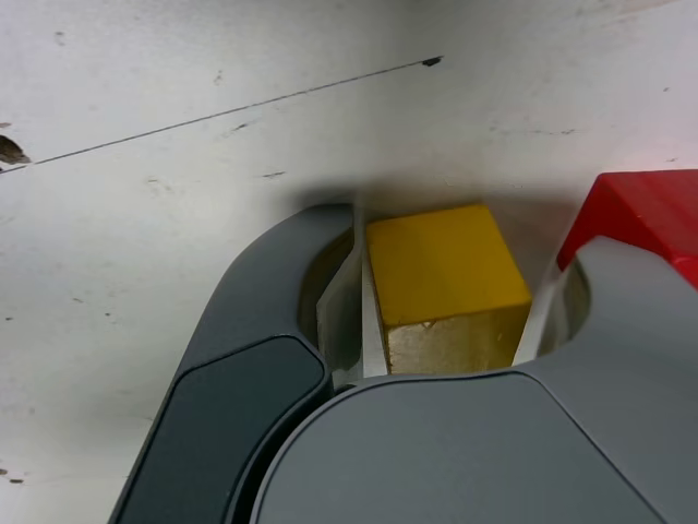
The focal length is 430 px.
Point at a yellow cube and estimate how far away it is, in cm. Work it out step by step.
Pixel: (445, 262)
Endpoints: (377, 303), (524, 279)
Size in pixels = sqrt((524 - 377)^2 + (303 - 279)^2) = 149 px
Real size ≈ 3.8 cm
Distance from the camera = focal length * real size / size in pixels = 430 * 3.8 / 149 = 11.0 cm
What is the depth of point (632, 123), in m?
0.115
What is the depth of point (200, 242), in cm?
13.0
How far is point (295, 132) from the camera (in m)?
0.108
